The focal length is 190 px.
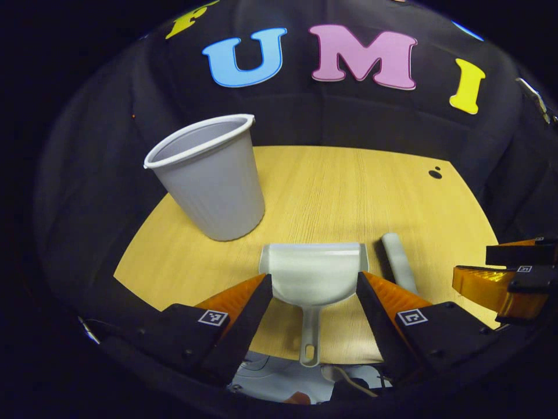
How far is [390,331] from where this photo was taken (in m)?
0.056

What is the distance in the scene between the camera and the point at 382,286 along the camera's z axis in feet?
0.334

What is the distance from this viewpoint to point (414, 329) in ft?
0.145

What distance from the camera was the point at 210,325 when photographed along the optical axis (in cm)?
6.2

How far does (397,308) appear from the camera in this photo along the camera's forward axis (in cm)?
6.8

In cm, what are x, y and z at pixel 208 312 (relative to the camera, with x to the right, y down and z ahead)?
(-3.7, 5.6, 7.3)

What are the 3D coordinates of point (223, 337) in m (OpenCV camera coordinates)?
(-0.027, 0.060, 0.058)

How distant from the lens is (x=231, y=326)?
6.8 cm

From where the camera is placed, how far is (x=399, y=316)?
0.056 metres

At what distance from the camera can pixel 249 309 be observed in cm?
9.5
